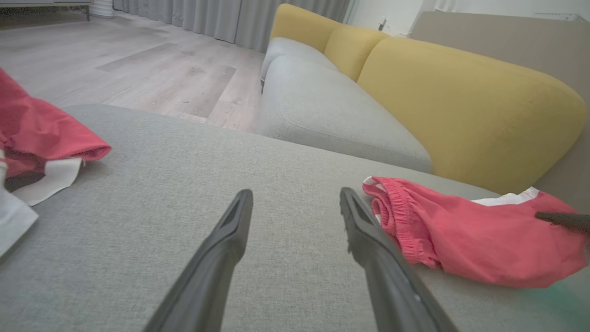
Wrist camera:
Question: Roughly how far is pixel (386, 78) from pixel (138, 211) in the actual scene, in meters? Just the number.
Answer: 1.353

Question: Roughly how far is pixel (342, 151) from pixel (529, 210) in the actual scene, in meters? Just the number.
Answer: 0.416

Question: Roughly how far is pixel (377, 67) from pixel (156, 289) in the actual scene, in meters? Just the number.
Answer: 1.539

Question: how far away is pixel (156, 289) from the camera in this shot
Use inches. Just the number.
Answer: 6.5

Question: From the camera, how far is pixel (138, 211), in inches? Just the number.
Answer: 8.3

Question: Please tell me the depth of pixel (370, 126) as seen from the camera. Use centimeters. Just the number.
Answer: 72.5

